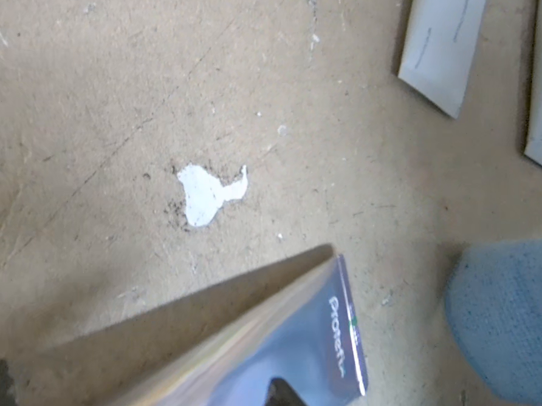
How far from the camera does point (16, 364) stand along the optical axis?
0.343 ft

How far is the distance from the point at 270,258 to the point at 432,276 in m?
0.098

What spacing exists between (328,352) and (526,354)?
88 millimetres

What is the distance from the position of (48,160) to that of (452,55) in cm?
20.3

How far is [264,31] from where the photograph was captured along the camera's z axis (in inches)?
6.68

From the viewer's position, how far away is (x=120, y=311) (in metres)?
0.126

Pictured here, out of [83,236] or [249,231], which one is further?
[249,231]

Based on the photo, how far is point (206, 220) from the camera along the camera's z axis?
148 mm

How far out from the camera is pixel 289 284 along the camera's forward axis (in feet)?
0.558

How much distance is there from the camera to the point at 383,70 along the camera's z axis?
21.6cm

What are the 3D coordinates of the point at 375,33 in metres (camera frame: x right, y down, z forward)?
(0.047, -0.076, 0.214)

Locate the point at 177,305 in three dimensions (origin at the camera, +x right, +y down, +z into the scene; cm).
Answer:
(-3.2, 3.3, 13.9)

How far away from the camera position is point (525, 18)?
1.006ft

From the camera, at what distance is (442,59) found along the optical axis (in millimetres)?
229

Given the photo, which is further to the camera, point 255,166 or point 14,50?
point 255,166

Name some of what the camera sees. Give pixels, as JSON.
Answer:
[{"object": "tube", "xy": [198, 402]}]

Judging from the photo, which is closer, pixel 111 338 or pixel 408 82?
pixel 111 338

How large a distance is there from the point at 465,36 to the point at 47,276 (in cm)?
22.6
